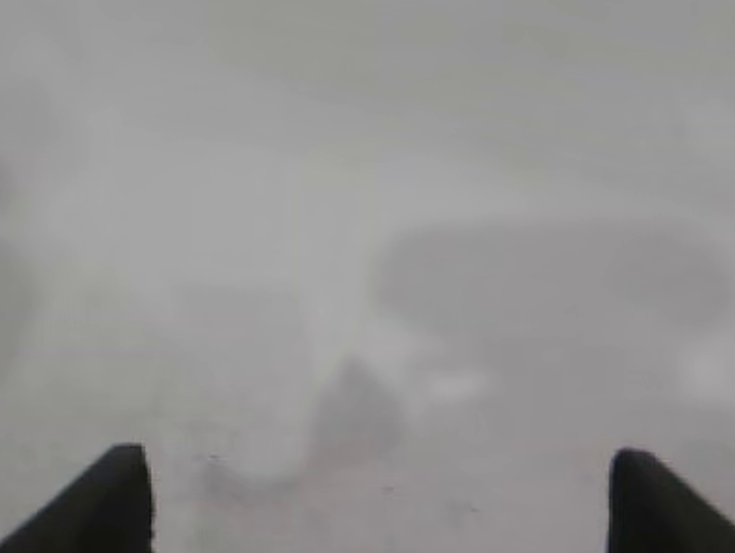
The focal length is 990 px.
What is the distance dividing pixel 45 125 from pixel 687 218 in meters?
0.192

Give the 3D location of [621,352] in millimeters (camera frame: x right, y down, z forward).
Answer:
(68, 20, 264)

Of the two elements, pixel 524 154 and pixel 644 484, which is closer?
pixel 644 484

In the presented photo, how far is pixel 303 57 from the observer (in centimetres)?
29.4

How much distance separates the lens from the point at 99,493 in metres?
0.105

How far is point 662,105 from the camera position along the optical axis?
271mm

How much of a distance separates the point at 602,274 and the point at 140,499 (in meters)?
0.179

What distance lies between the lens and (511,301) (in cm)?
27.2

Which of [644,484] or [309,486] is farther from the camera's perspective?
[309,486]

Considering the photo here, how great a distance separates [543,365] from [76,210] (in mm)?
146

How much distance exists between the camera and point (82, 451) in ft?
0.950

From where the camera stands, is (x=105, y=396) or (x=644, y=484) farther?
(x=105, y=396)

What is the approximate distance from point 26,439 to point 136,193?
3.09 inches

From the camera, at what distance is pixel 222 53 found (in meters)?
0.299

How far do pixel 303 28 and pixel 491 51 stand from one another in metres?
0.057

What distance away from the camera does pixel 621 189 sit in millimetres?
270

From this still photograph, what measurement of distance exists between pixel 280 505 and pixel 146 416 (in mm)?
47

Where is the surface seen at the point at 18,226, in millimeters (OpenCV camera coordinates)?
(-106, -15, 304)

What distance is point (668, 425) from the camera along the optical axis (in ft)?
0.850

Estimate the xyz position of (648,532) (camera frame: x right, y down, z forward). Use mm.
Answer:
(30, 27, 105)

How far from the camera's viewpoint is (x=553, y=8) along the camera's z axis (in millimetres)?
281
